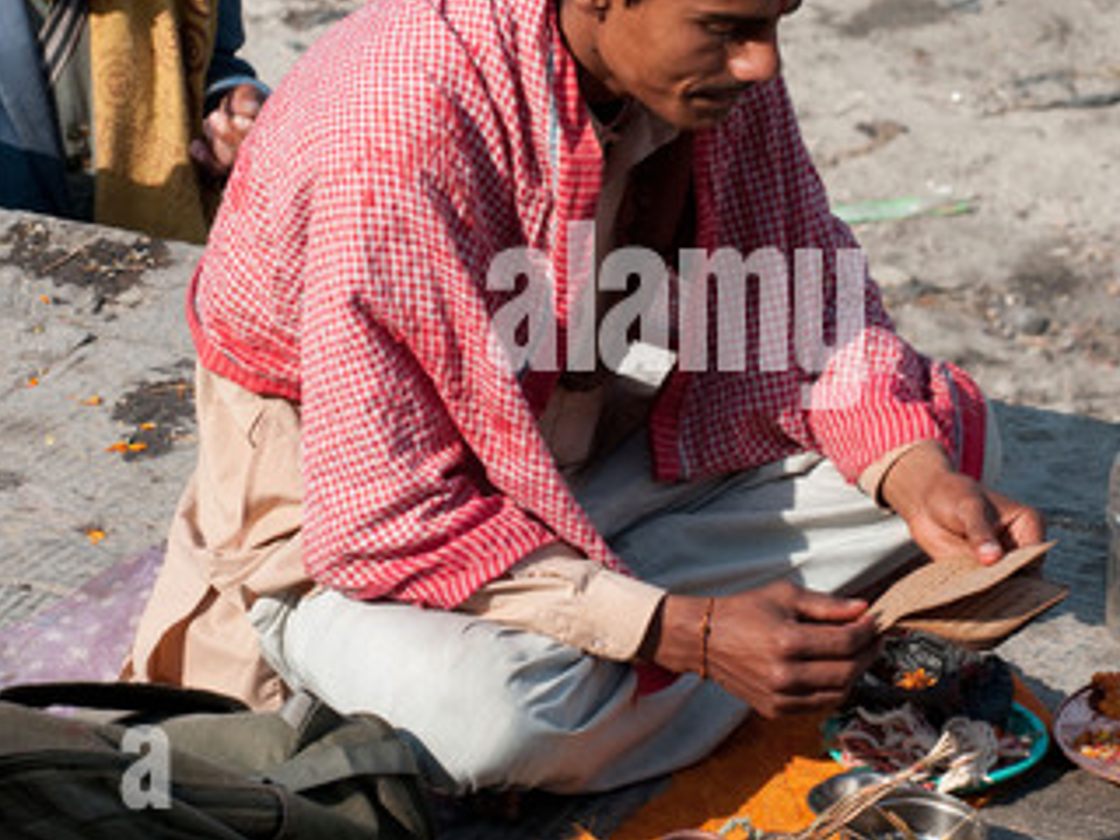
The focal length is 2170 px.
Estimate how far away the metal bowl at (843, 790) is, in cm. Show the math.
Edges: (807, 805), (872, 769)
True span ~ 11.7 cm
Span in the image = sqrt((872 - 807)**2 + (805 - 769)**2) = 74 px
Distance from the camera = focal length * true span / span in the image = 2170 * 11.7 / 74 = 343.1 cm
